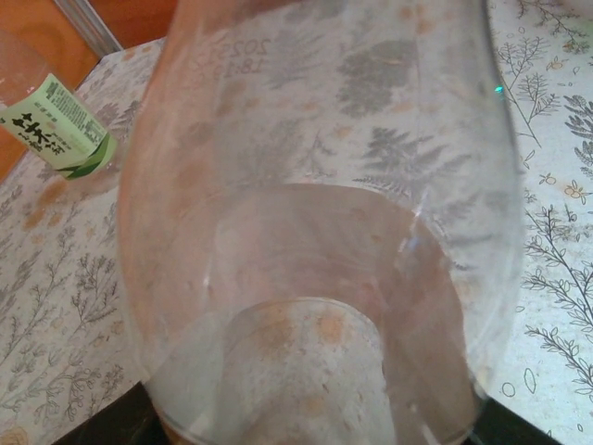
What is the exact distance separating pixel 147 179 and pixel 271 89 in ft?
0.49

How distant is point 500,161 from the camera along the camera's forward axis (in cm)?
25.5

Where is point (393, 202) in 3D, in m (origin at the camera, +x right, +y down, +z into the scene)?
(0.069, -0.014, 0.259)

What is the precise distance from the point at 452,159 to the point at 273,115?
169mm

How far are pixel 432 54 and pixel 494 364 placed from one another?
28.1 centimetres

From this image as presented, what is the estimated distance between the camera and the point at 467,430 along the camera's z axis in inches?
2.48

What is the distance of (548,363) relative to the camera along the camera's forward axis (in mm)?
176

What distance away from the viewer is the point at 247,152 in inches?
12.98

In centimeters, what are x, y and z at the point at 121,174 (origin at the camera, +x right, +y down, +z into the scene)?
(-19.2, -5.2, 39.5)

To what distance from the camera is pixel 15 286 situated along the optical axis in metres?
0.35

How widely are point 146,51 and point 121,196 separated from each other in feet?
1.22

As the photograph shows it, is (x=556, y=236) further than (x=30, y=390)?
No

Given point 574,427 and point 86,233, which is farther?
point 86,233

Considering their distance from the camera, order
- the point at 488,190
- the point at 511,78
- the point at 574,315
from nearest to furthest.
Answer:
the point at 574,315
the point at 488,190
the point at 511,78

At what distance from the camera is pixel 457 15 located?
0.36m

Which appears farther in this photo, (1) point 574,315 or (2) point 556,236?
(2) point 556,236

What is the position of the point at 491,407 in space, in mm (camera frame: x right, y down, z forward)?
(34, 33, 63)

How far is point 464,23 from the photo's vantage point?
353 mm

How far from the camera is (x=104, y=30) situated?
675mm

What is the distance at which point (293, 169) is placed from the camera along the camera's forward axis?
0.31 m

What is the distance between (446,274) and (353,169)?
11.2cm

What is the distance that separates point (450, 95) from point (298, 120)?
134 mm

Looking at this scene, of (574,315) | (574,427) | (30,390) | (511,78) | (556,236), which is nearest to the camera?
(574,427)
